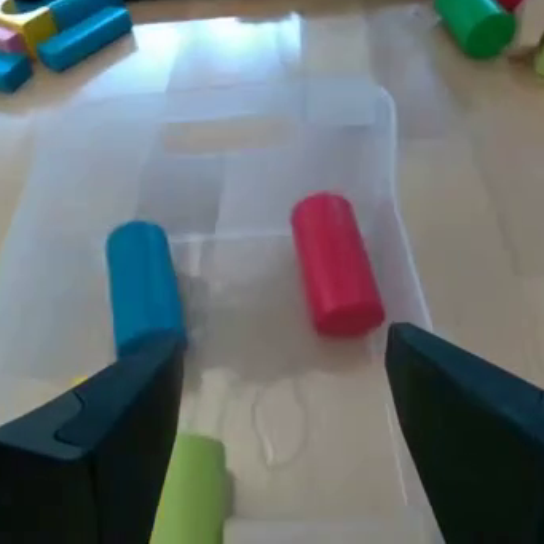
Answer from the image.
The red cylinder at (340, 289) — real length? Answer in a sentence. Tip to tip, the red cylinder at (340, 289) measures about 6.6 centimeters.
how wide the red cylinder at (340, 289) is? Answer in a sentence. The red cylinder at (340, 289) is approximately 2.8 centimeters in width.
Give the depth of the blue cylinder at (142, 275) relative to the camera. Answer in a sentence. The camera's distance to the blue cylinder at (142, 275) comes out to 22.0 centimeters.
